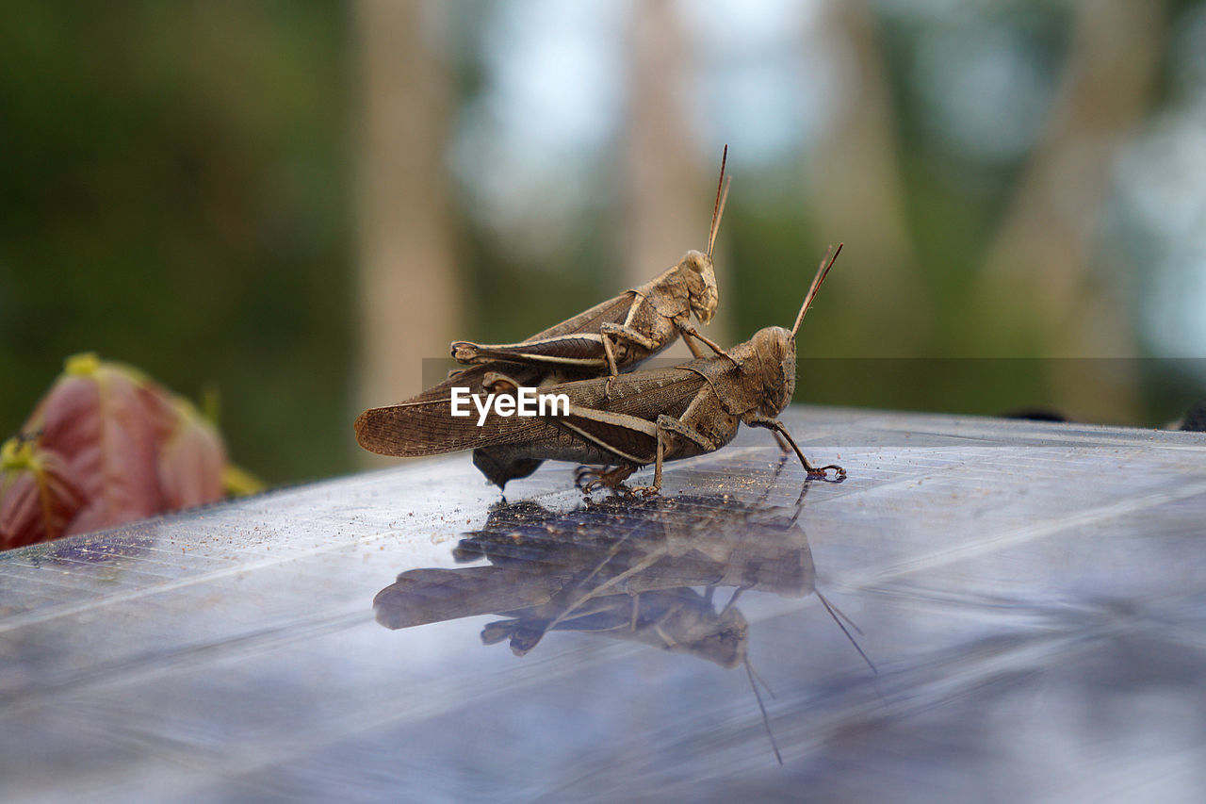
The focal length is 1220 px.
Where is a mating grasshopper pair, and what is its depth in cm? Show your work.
Position in the image: (606, 390)
Opposite edges: (360, 441), (793, 343)
Size in pixels = √((793 - 360)² + (441 - 343)²) = 444 px
Real size ≈ 5.0 cm
Distance = focal length × real size / size in pixels = 1220 × 5.0 / 444 = 13.7 cm
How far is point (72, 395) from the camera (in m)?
0.15
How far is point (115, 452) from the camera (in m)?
0.14
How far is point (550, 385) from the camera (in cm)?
13.7
